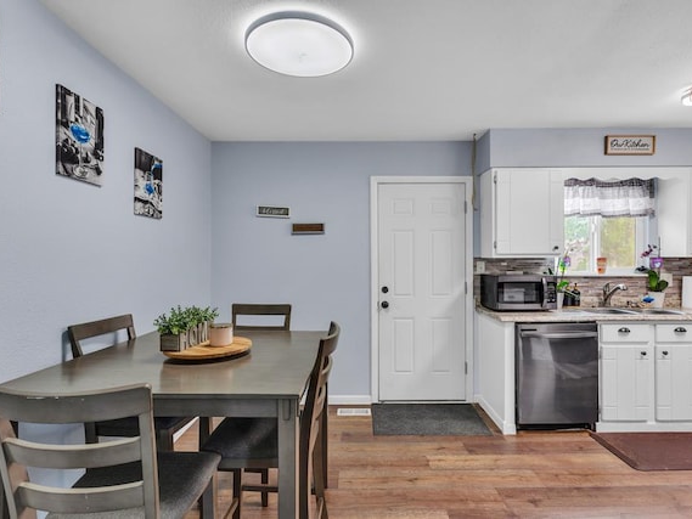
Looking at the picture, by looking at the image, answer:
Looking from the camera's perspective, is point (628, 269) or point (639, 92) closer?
point (639, 92)

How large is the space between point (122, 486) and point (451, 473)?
2.03 m

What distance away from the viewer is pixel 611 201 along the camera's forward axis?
3621 mm

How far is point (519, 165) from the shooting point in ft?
11.0

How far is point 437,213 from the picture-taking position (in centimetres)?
375

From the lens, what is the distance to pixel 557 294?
344cm

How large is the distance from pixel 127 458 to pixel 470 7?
2113mm

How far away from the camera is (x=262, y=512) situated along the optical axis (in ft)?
7.09

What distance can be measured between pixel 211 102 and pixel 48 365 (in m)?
1.94

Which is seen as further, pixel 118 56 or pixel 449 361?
pixel 449 361

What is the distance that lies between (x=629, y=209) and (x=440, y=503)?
3119 mm

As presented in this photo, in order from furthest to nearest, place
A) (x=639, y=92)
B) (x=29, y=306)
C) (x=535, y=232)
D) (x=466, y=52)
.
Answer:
1. (x=535, y=232)
2. (x=639, y=92)
3. (x=466, y=52)
4. (x=29, y=306)

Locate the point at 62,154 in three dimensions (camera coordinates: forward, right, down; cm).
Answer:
(189, -132, -49)

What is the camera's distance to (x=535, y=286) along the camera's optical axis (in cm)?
327

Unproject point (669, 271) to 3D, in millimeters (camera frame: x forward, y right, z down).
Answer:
(3555, 2970, 111)

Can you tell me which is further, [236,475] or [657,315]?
[657,315]

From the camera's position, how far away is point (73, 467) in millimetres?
1073

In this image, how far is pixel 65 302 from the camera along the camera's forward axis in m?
1.92

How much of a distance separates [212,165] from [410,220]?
195cm

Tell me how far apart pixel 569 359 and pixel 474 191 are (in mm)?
1650

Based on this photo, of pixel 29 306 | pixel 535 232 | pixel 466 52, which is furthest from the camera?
pixel 535 232

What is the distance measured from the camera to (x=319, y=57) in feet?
6.36

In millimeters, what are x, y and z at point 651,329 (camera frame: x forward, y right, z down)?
(3016, 2375, 548)
